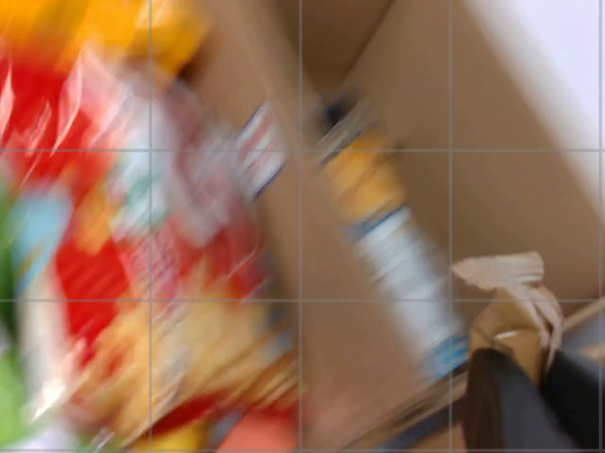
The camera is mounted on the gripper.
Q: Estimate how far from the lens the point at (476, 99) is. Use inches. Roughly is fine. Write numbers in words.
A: Seventeen inches.
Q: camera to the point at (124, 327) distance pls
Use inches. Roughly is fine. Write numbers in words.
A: Nine inches.
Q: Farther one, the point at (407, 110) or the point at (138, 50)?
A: The point at (407, 110).
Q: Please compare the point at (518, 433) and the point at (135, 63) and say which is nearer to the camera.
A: The point at (518, 433).
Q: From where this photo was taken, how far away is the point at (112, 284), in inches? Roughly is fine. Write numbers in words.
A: Nine inches.
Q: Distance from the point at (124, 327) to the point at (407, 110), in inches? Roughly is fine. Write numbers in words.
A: Thirteen inches.
